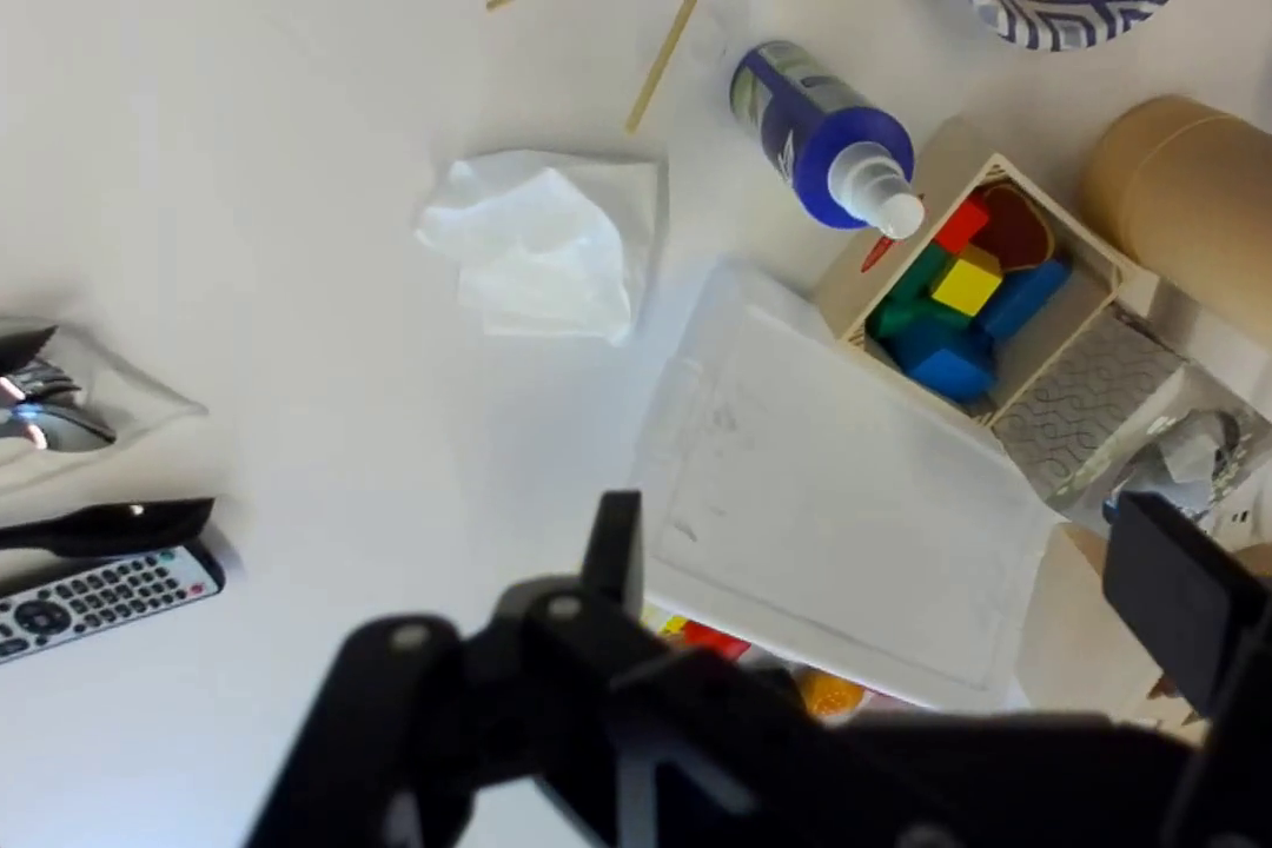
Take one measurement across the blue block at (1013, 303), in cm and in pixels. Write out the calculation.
Real size ≈ 6.1 cm
Edges: (986, 333), (1053, 259)
Size in pixels = √((1053 - 986)² + (333 - 259)²) = 100 px
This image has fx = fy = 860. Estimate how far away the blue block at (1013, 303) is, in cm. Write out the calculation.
Distance = focal length · real size / size in pixels = 860 · 6.1 / 100 = 52.5 cm
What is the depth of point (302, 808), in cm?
8.2
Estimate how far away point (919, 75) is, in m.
0.49
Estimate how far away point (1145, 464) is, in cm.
50.5
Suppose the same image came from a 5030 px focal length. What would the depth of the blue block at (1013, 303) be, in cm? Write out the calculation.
Distance = focal length · real size / size in pixels = 5030 · 6.1 / 100 = 306.8 cm
